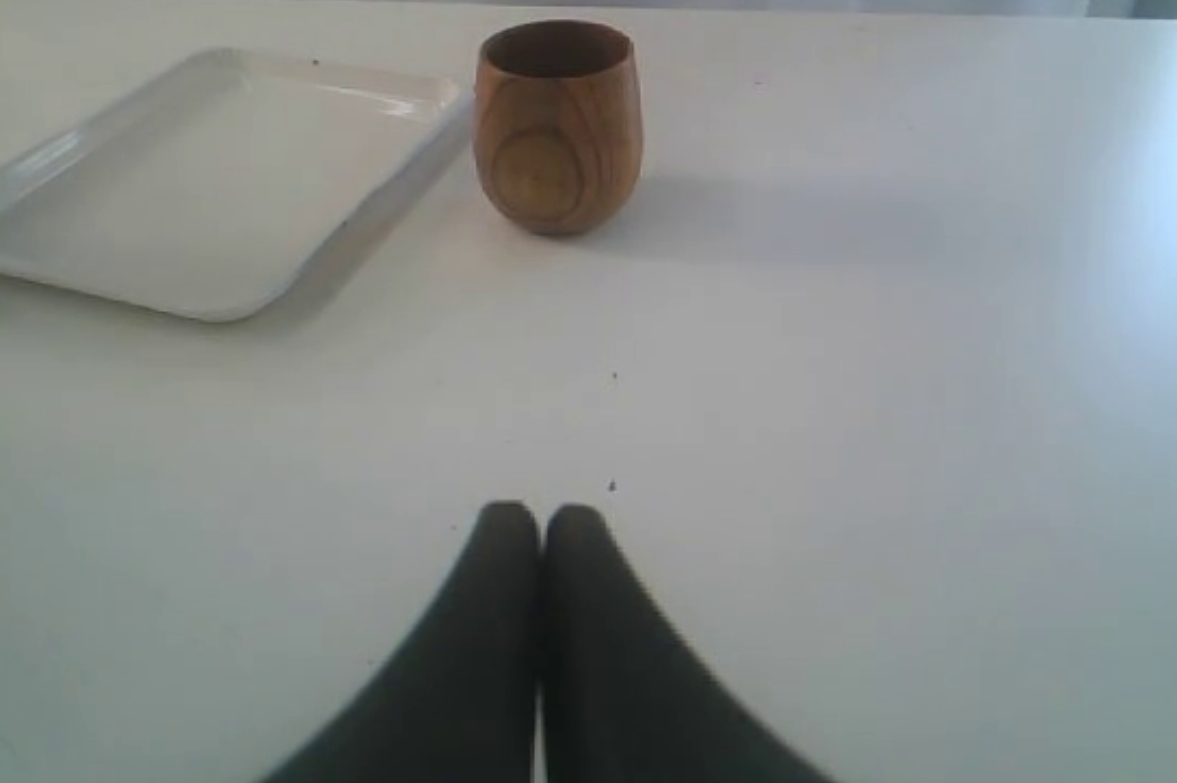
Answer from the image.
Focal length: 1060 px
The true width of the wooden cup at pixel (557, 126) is 7.1 centimetres.
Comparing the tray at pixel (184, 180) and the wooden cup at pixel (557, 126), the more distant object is the tray.
